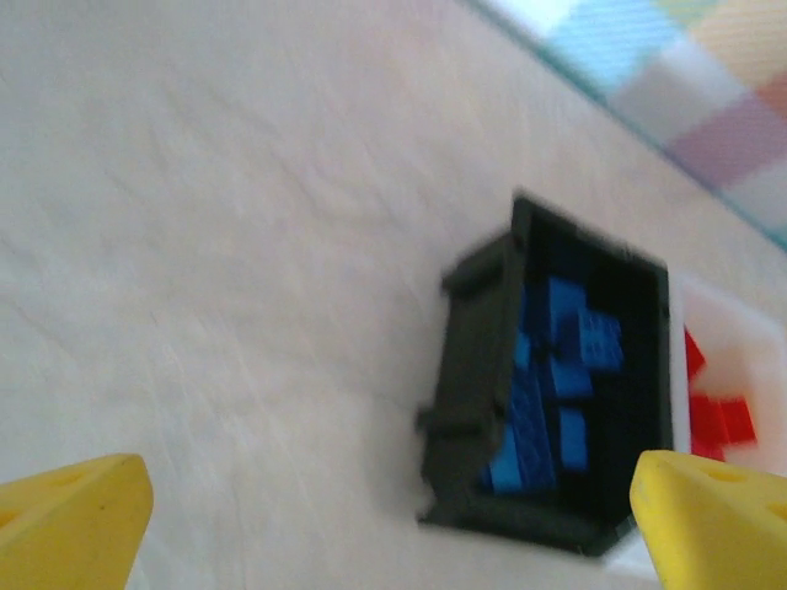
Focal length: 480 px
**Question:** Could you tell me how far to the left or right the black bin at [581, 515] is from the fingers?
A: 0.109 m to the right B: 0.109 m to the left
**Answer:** A

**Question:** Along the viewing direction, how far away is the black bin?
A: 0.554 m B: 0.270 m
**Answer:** B

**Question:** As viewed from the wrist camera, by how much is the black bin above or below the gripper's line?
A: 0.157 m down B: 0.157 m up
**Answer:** A

